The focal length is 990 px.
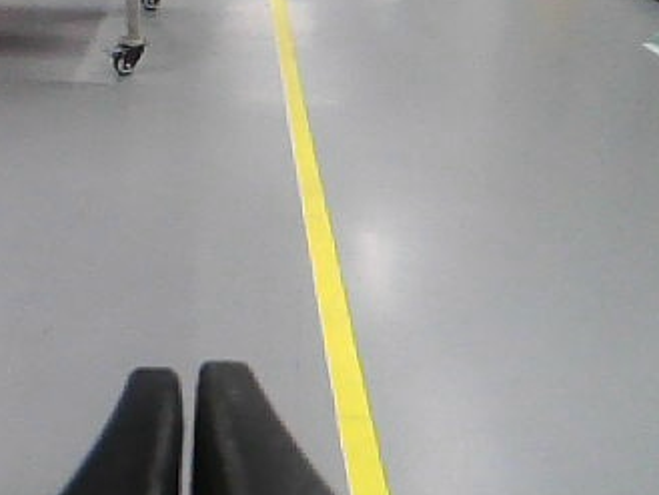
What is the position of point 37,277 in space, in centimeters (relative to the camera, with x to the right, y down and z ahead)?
(-56.5, 6.1, 188.4)

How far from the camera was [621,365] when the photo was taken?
1814mm

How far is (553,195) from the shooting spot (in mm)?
2389

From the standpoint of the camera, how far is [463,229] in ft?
7.238

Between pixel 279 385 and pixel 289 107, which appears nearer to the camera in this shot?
pixel 279 385

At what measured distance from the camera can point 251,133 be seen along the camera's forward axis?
2584 mm

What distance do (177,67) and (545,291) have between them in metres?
1.457

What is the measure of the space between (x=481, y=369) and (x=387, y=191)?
0.681 metres

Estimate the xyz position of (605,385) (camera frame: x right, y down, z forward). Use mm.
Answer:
(451, 226, 1754)

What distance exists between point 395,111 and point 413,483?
148.2cm

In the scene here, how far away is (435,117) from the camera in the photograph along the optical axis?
9.064ft

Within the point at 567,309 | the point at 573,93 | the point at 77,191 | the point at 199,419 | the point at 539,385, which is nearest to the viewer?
the point at 199,419

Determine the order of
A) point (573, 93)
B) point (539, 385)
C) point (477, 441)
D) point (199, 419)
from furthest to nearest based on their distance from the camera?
point (573, 93) > point (539, 385) > point (477, 441) > point (199, 419)

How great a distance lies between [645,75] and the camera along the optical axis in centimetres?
320.1

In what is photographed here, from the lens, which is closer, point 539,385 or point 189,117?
point 539,385

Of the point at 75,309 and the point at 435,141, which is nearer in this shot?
the point at 75,309

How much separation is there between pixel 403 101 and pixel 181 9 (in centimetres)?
108.4

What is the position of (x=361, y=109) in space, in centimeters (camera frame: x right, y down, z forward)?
(9.0, -38.6, 278.6)

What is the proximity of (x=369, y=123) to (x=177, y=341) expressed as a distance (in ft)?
3.762

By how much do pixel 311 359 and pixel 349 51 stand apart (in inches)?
67.64

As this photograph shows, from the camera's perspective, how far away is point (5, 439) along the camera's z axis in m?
1.476

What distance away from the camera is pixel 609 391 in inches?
68.64

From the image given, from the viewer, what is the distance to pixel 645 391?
69.05 inches
